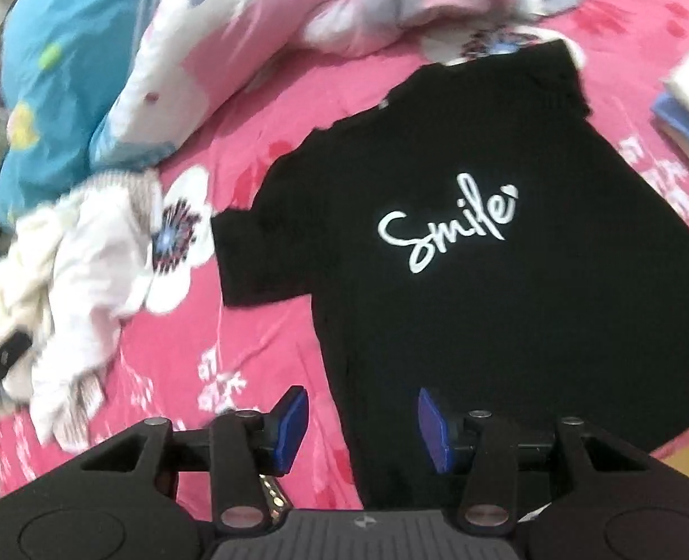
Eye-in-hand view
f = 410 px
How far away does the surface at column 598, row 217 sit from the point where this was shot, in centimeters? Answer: Approximately 41.0 centimeters
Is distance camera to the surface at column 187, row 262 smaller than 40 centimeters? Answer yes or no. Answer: No
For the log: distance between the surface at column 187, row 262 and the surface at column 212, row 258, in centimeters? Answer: Approximately 5.4 centimeters
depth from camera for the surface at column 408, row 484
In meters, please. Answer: Approximately 0.401 meters
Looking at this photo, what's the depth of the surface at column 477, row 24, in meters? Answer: Approximately 0.564 meters
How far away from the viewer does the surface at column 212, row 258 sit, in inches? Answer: Approximately 23.7 inches
